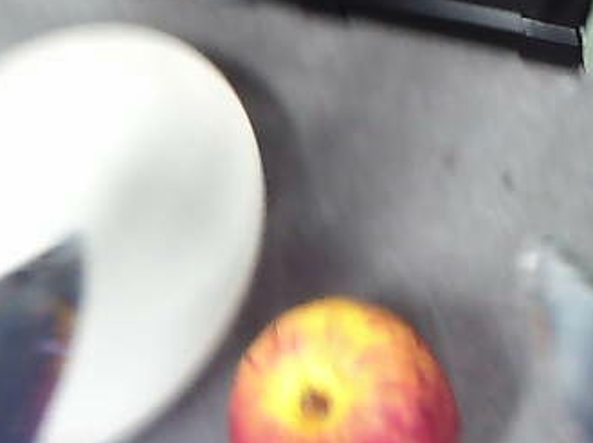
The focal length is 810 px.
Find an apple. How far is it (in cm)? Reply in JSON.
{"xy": [345, 397], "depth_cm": 24.2}
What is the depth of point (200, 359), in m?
0.306
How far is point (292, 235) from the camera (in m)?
0.343
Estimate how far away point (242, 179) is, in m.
0.338
